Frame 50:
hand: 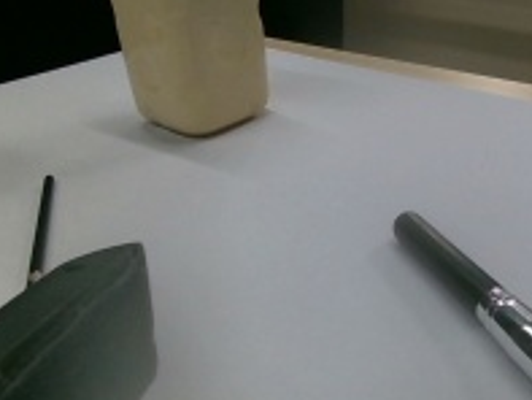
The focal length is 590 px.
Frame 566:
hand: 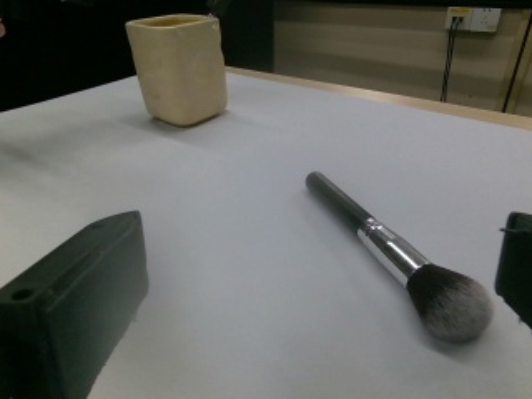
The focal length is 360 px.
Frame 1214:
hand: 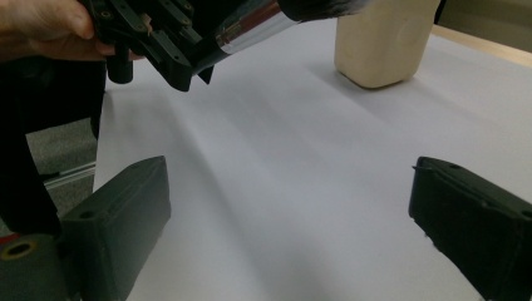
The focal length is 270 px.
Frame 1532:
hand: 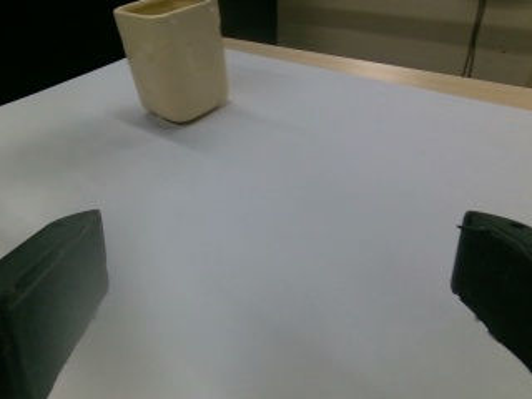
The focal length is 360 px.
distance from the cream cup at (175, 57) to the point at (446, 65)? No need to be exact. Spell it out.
one hundred thirty-one centimetres
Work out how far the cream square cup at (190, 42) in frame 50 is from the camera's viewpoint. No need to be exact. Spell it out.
forty centimetres
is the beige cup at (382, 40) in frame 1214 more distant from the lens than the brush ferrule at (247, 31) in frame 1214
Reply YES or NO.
YES
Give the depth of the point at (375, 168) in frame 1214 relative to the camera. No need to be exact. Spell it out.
twenty-two centimetres
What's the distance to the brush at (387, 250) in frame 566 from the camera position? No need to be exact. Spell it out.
twenty-one centimetres
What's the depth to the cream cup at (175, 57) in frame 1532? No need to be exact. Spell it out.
thirty-three centimetres
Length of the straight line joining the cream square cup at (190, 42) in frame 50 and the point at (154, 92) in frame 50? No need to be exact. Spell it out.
five centimetres
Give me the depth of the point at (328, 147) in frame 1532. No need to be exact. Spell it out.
thirty-two centimetres
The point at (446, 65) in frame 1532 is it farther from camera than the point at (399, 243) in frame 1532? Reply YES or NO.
YES
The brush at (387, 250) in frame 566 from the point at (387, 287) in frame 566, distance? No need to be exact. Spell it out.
two centimetres
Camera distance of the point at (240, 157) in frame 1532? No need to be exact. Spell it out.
thirty-two centimetres
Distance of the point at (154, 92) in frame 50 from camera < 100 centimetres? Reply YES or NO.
YES
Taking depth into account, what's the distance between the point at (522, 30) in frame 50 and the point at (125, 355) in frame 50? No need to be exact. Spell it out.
one hundred fifty-eight centimetres
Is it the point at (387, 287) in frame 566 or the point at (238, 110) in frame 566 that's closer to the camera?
the point at (387, 287) in frame 566
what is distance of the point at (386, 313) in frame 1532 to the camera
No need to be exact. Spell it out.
nineteen centimetres
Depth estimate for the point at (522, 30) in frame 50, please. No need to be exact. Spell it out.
one hundred forty-three centimetres
